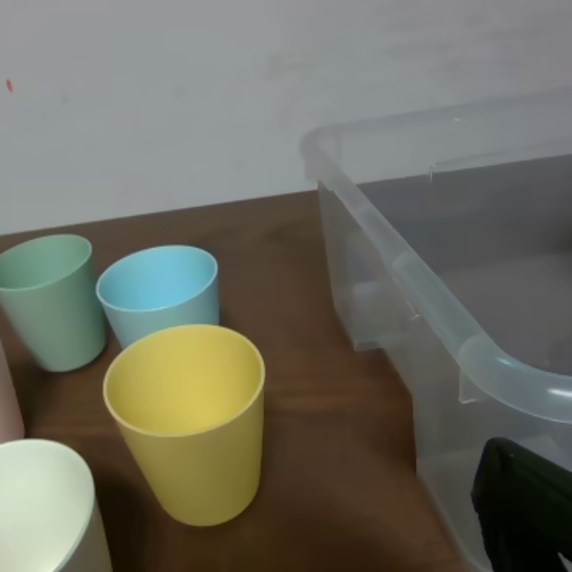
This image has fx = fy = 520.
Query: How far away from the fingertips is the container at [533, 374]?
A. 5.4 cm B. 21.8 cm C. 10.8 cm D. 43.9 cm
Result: C. 10.8 cm
